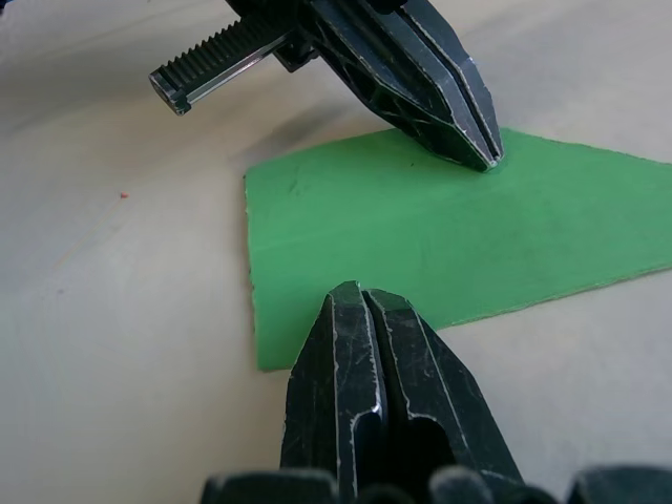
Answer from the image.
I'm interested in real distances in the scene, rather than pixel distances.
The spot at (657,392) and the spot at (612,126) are 7.7 centimeters apart.
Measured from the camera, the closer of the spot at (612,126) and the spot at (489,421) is the spot at (489,421).
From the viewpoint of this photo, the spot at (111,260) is 13.7 centimeters away.
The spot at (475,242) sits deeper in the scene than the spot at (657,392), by 2.4 centimeters.
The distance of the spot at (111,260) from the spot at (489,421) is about 12.7 centimeters.
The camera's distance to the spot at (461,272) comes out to 10.1 centimeters.
